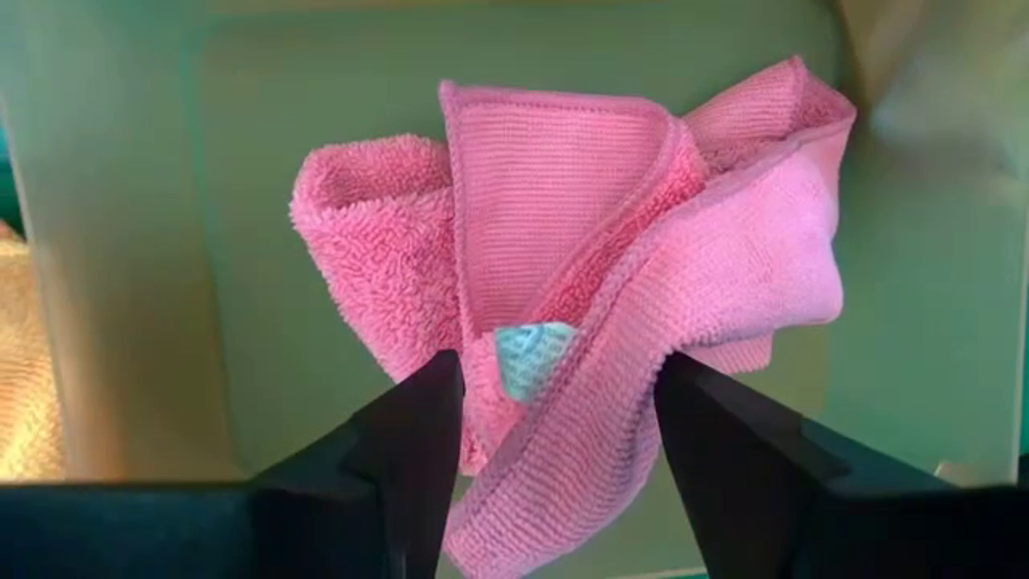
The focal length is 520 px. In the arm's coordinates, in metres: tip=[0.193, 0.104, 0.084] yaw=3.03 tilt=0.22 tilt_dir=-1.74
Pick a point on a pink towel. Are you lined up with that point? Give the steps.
Pink towel: pixel (581, 256)
Going straight down, the gripper lands at: (563, 376)
Gap right in the image: about 0.011 m
Gap up in the image: about 0.021 m
Image right, in the arm's axes = (cos(yaw), sin(yaw)) = (cos(3.03), sin(3.03)) = (-0.994, 0.111)
Image up, in the arm's axes = (-sin(yaw), cos(yaw)) = (-0.111, -0.994)
Move = gap right * image right + gap up * image up = 0.011 * (-0.994, 0.111) + 0.021 * (-0.111, -0.994) = (-0.013, -0.020) m
Goal = tip + move = (0.193, 0.104) + (-0.013, -0.020) = (0.180, 0.084) m
Length of the move = sqrt((-0.013)^2 + (-0.020)^2) = 0.024 m
Lined up (within 0.02 m)? 0.024 >= 0.02, so no
